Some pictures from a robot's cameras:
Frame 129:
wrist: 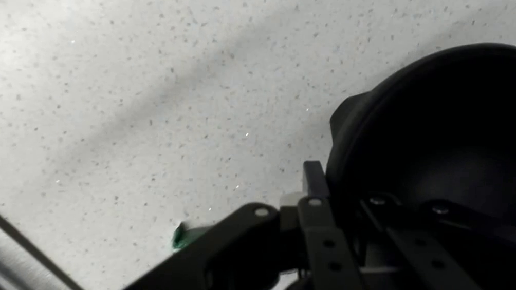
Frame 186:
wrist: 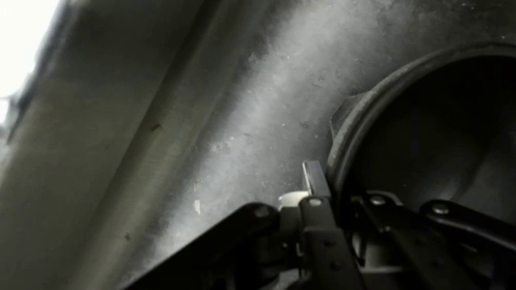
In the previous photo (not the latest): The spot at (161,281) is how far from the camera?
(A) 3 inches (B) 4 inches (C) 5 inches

B

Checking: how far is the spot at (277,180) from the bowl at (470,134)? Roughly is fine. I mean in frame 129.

6 inches

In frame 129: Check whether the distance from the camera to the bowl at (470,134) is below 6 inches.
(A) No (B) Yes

A

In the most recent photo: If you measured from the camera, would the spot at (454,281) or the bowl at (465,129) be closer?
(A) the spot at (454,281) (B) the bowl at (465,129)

A

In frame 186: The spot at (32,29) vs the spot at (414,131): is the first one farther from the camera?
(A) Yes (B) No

B

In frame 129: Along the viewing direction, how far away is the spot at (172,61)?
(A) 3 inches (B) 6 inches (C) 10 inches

C

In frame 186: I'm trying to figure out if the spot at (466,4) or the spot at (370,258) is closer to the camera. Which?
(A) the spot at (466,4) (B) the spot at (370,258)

B

